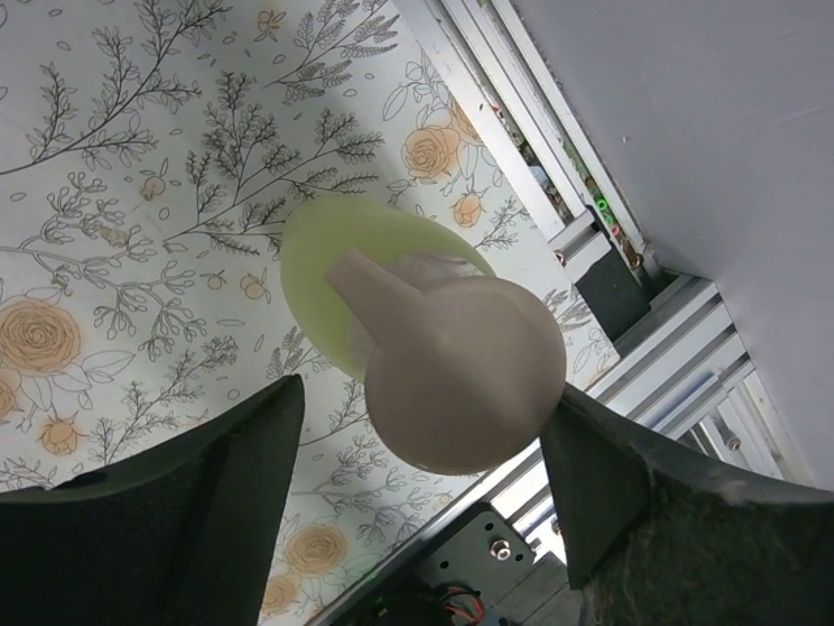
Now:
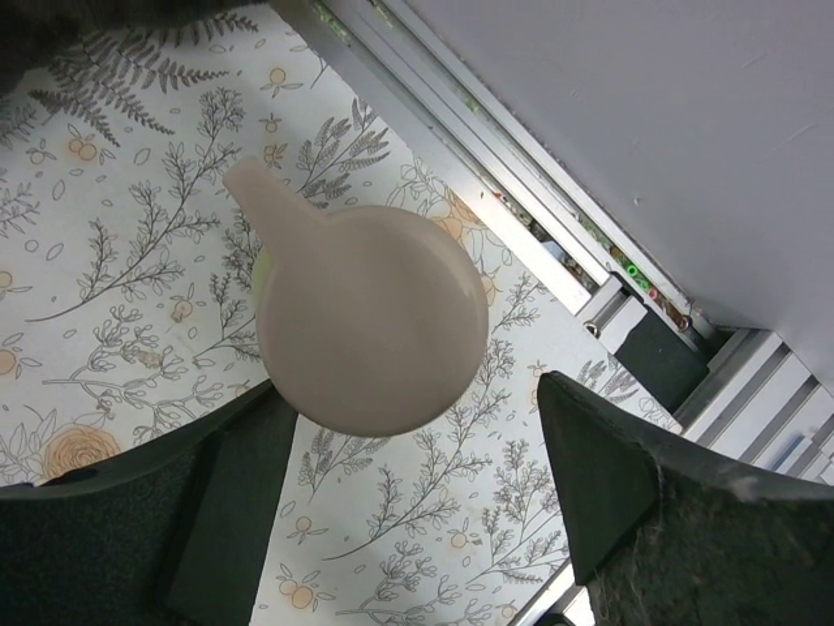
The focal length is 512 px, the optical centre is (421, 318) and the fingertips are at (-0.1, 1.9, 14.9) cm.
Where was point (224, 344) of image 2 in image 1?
[199, 231]
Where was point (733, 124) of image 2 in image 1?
[748, 89]
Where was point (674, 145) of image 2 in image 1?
[682, 94]
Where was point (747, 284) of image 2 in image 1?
[704, 237]
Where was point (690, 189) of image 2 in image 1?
[682, 140]
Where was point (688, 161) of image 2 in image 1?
[691, 113]
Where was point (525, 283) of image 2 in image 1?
[510, 207]
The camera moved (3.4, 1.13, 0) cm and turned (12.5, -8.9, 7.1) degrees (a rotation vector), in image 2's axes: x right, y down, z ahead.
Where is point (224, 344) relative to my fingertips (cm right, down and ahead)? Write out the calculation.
Match in image 1: (199, 231)
Lens distortion: small
Without the rotation = (199, 231) rotated by (-12.5, 8.9, -7.1) degrees = (288, 367)
Disparity in x = 288 - 224 = 64 px
Pixels from centre = 288 - 421 = -133 px
Depth = (focal length × move right - pixels from centre × move ahead) / disparity = (512 × 3.4 - (-133) × 0) / 64 = (1740.8 - 0) / 64 = 1740.8 / 64 = 27.2 cm
Right of the camera = (x - centre x) × depth / focal length = (224 - 421) × 27.2 / 512 = -10.5 cm
Down from the camera = (y - centre y) × depth / focal length = (344 - 318) × 27.2 / 512 = 1.4 cm
From the fingertips = (right, down, depth) - fingertips = (-10.5, 1.4, 27.2) - (-0.1, 1.9, 14.9) = (-10.4, -0.5, 12.3) cm
Would closing now pinch that exact spot? no
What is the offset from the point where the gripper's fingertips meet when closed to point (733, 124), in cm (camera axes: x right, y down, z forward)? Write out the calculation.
Match in image 1: (748, 89)
Lens distortion: small
Without the rotation = (748, 89) rotated by (-12.5, 8.9, -7.1) degrees = (812, 152)
Disparity in x = 812 - 733 = 79 px
Pixels from centre = 812 - 421 = 391 px
Depth = (focal length × move right - pixels from centre × move ahead) / disparity = (512 × 3.4 - 391 × 0) / 79 = (1740.8 - 0) / 79 = 1740.8 / 79 = 22.0 cm
Right of the camera ≈ 13.6 cm
Down from the camera ≈ -8.5 cm
From the fingertips = (right, down, depth) - fingertips = (13.6, -8.5, 22.0) - (-0.1, 1.9, 14.9) = (13.7, -10.4, 7.1) cm
Would closing now pinch that exact spot? no
